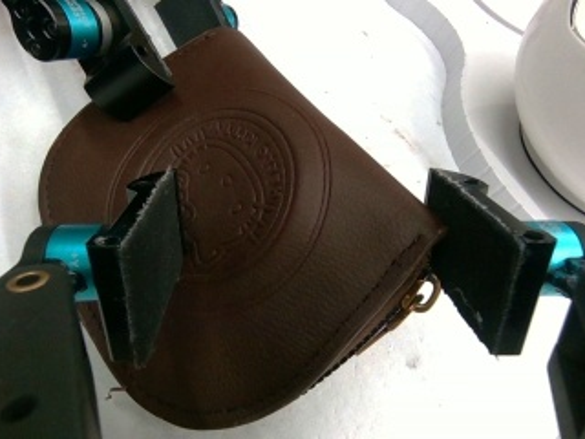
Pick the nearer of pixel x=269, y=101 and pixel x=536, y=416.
Pixel x=269, y=101
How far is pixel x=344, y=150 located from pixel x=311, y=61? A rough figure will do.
13 centimetres
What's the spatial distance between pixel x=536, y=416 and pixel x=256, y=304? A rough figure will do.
12 centimetres
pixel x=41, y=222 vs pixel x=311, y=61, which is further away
Pixel x=311, y=61
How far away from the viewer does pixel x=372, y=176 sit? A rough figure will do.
9 centimetres
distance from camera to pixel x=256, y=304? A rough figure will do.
9 centimetres
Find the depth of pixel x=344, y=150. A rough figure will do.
9 centimetres
